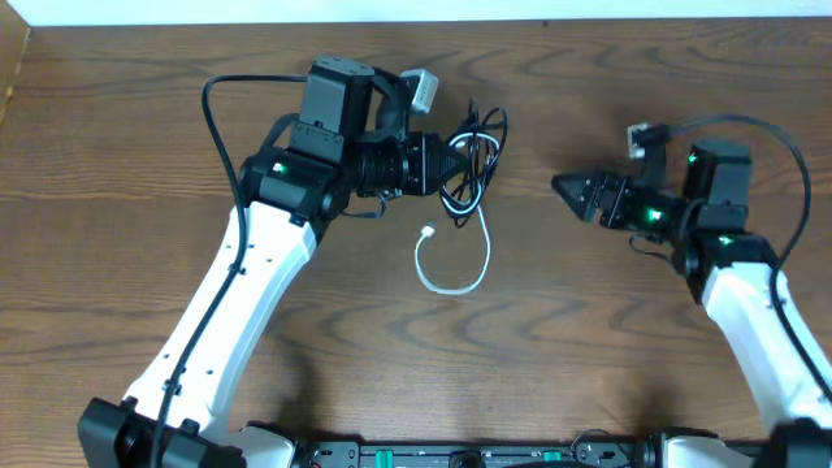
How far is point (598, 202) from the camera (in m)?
0.70
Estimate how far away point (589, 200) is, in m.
0.71
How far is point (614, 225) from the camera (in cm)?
70.8
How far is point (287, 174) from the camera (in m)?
0.49
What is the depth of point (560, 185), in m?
0.76
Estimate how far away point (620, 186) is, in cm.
69.2
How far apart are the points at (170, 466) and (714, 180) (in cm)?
55.2
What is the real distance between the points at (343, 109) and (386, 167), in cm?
8.9
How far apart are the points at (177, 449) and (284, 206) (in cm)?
19.2
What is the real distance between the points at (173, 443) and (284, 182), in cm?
21.0
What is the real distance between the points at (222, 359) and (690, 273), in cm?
45.6
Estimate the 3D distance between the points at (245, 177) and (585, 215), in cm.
41.1
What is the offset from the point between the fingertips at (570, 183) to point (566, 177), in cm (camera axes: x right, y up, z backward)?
-1.6, 0.5, 4.3
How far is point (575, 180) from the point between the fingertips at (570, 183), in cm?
5.7
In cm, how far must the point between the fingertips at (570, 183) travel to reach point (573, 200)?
6.7
